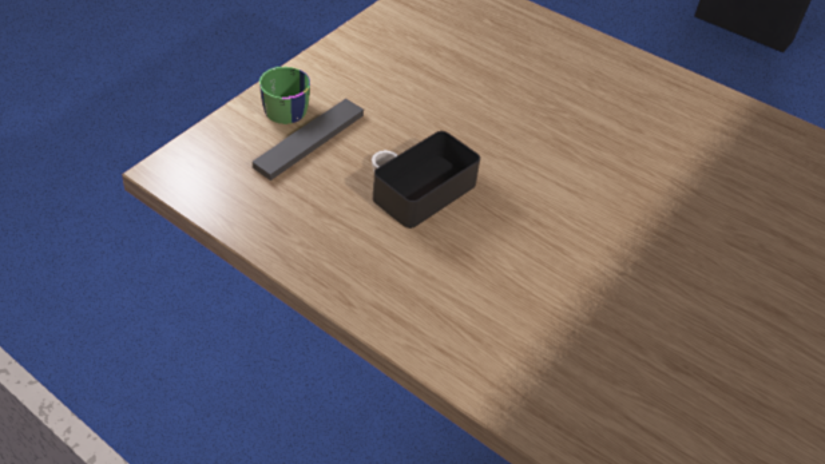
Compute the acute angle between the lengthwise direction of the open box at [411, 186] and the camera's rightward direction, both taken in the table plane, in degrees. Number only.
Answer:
45
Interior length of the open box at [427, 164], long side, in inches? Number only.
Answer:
5
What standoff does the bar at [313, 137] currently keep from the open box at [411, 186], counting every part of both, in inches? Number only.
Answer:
4
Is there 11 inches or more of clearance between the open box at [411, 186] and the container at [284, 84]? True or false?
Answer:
False
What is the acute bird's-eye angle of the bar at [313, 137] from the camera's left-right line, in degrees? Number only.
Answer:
50
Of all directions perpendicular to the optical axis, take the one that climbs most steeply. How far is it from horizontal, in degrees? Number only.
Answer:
43
